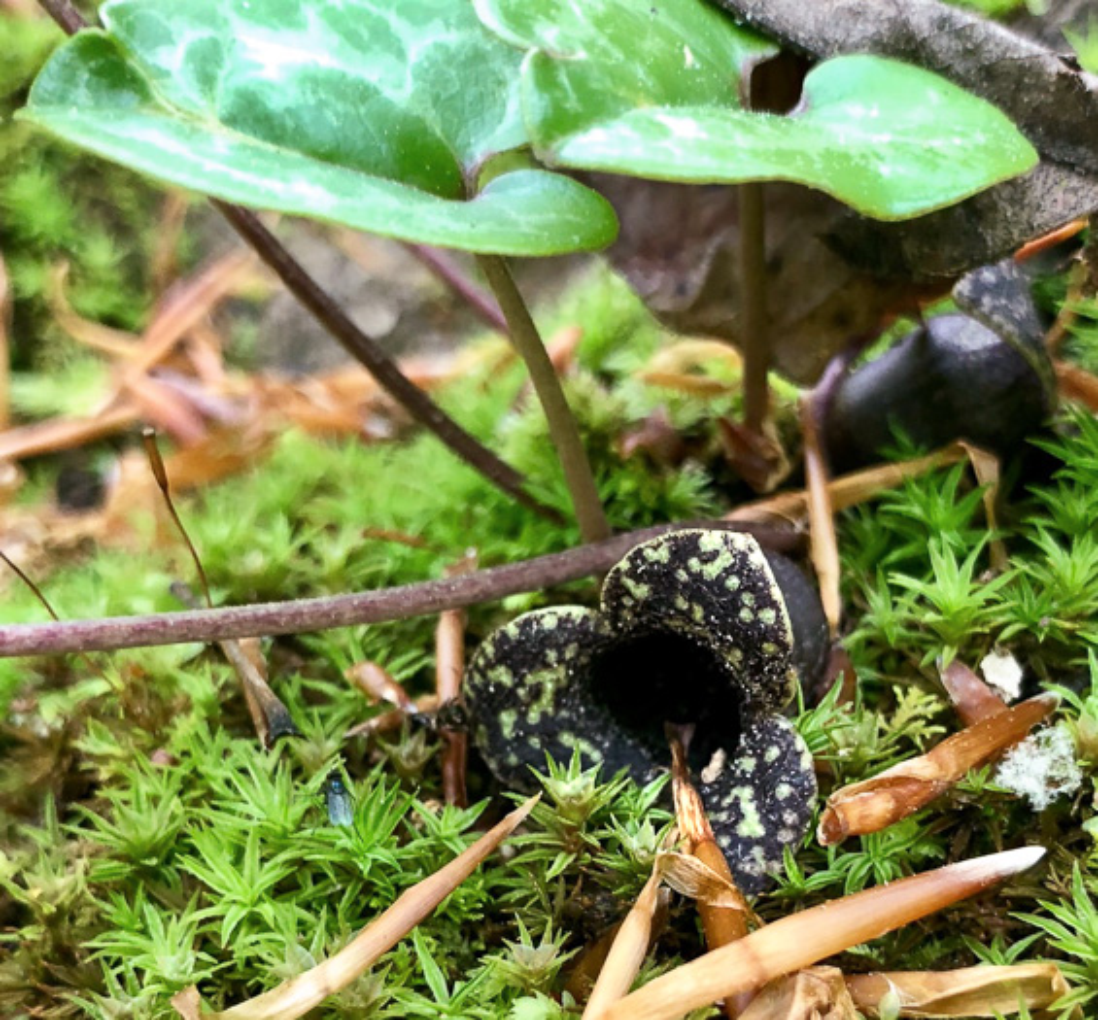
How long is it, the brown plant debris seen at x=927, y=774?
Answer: 0.019 m.
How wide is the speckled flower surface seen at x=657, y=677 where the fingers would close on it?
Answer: 0.026 m.
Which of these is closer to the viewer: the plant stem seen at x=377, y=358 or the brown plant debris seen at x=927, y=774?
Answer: The brown plant debris.
